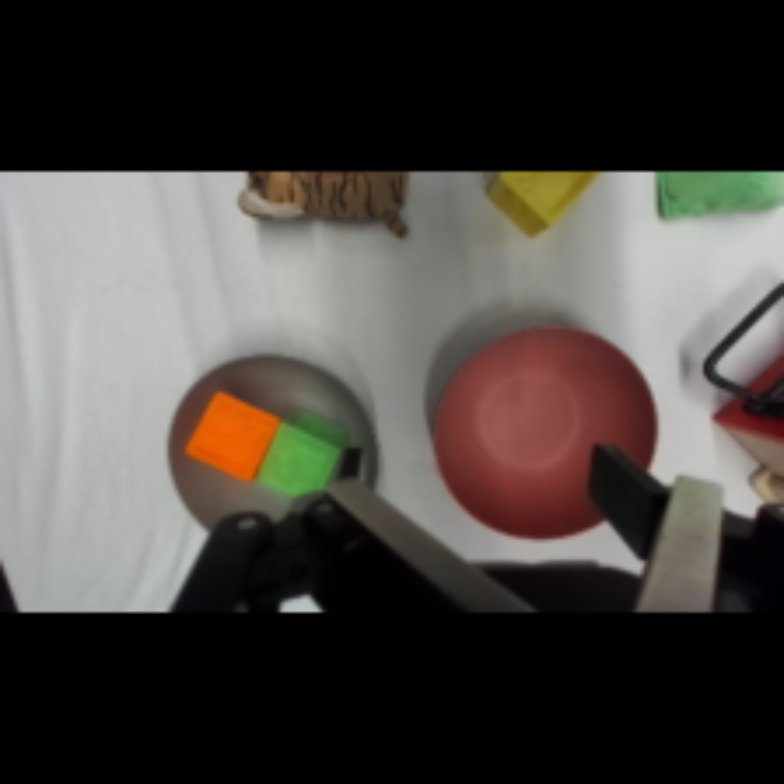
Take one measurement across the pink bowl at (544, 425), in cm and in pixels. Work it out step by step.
Actual size ~ 17.5 cm
Edge pixels: (467, 509), (620, 355)
Size in the image = sqrt((620 - 467)**2 + (509 - 355)**2) = 217 px
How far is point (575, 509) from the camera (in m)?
0.366
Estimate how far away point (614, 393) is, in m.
0.356
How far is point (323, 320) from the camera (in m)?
0.387
